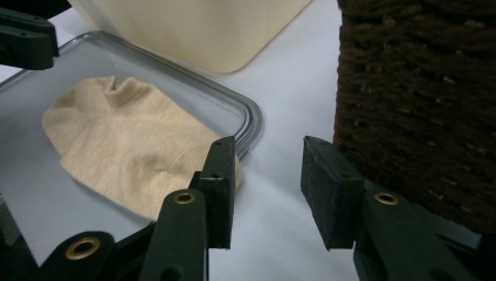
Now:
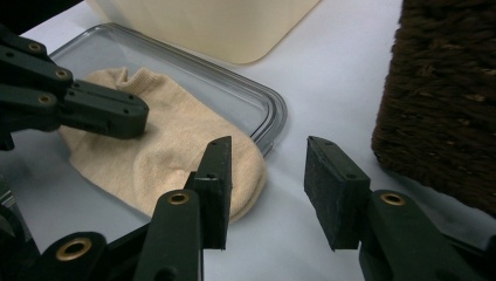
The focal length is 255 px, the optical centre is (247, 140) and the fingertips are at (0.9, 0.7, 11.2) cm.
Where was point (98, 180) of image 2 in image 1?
[87, 181]
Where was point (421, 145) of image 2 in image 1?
[370, 150]
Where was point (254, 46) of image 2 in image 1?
[235, 56]
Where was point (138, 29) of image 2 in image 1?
[126, 38]
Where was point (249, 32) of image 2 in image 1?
[229, 44]
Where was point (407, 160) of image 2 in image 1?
[361, 163]
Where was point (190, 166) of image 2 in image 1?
[173, 168]
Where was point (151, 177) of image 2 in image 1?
[137, 178]
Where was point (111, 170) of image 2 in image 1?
[100, 171]
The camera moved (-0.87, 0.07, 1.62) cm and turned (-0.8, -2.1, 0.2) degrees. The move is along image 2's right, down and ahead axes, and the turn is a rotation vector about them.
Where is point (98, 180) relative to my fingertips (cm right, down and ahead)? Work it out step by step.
Match in image 1: (87, 181)
Lens distortion: small
With the camera's turn undone = (87, 181) rotated by (0.8, 2.1, -0.2) degrees = (100, 177)
Parallax in y = 177 - 180 = -3 px, too small to triangulate
Depth by eye ≈ 16.1 cm
Right of the camera = (x - centre x) * depth / focal length = (98 - 247) * 16.1 / 255 = -9.4 cm
Down from the camera = (y - centre y) * depth / focal length = (180 - 140) * 16.1 / 255 = 2.5 cm
Offset = (right, down, depth) - fingertips = (-9.4, 2.5, 16.1) - (0.9, 0.7, 11.2) = (-10.3, 1.8, 4.9) cm
Between the fingers? no
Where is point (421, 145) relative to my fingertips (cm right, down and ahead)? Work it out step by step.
Match in image 1: (370, 150)
Lens distortion: small
With the camera's turn undone = (370, 150) rotated by (0.8, 2.1, -0.2) degrees = (382, 146)
Parallax in x = 382 - 421 = -39 px
Pixels from centre = 382 - 247 = 135 px
Depth = (focal length * move right - pixels from centre * move ahead) / parallax = (255 * (-0.87) - 135 * 1.62) / (-39) = (-221.85 - 218.7) / (-39) = -440.55 / (-39) = 11.3 cm
Right of the camera = (x - centre x) * depth / focal length = (421 - 247) * 11.3 / 255 = 7.7 cm
Down from the camera = (y - centre y) * depth / focal length = (145 - 140) * 11.3 / 255 = 0.2 cm
Offset = (right, down, depth) - fingertips = (7.7, 0.2, 11.3) - (0.9, 0.7, 11.2) = (6.8, -0.5, 0.1) cm
Between the fingers? no
